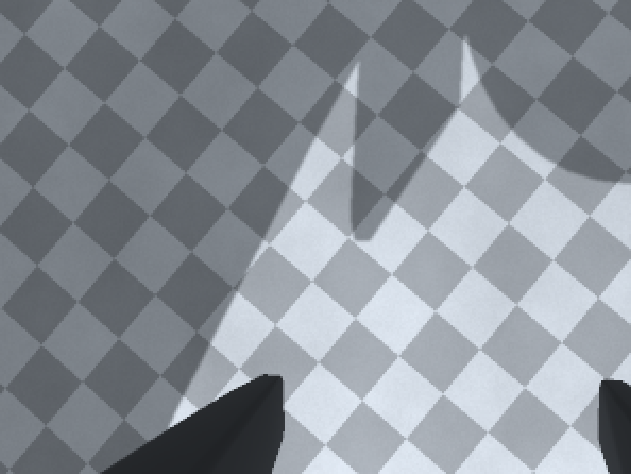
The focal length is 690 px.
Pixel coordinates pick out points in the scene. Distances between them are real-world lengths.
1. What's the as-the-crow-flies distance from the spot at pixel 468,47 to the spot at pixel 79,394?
16.2 centimeters.
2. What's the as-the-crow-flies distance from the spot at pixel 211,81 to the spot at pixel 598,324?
14.1 centimeters.
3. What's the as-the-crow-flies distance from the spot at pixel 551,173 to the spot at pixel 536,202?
1.0 centimeters.
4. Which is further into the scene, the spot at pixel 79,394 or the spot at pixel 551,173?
The spot at pixel 79,394.
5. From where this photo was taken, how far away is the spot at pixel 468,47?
20.6 centimeters.
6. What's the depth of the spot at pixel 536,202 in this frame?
20.5 centimeters.
